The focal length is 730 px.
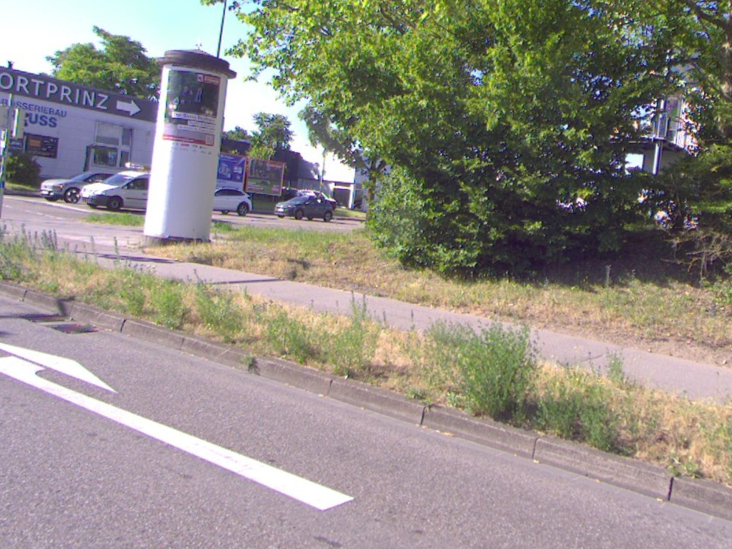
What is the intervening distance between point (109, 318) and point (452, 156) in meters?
5.80

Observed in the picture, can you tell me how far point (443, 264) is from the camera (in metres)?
12.1

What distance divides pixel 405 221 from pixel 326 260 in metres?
1.61

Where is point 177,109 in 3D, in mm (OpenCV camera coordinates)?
(-3937, -3412, 16254)

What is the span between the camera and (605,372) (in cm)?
746

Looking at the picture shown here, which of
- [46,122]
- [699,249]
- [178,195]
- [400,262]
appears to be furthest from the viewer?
[46,122]

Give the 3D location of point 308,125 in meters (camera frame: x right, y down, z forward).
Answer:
(-2.38, -6.15, 31.54)

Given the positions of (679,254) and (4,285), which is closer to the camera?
(4,285)

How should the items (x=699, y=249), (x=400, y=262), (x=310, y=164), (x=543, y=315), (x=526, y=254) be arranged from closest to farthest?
(x=543, y=315) < (x=699, y=249) < (x=526, y=254) < (x=400, y=262) < (x=310, y=164)

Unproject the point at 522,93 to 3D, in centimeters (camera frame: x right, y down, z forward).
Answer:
(235, -263, 1064)

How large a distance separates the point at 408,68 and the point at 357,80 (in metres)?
1.36

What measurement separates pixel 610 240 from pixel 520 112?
245 cm

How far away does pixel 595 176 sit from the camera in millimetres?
11390

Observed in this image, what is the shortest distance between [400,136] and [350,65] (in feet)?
5.48

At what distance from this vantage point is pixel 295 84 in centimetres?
2389

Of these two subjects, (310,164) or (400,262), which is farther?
(310,164)

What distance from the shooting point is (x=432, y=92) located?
11.2m

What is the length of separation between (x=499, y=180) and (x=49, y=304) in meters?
6.56

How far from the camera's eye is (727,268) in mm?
10516

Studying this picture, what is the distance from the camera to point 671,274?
10.9 m

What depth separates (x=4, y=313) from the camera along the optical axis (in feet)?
29.1

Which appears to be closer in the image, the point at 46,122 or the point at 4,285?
the point at 4,285

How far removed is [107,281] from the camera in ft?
34.9
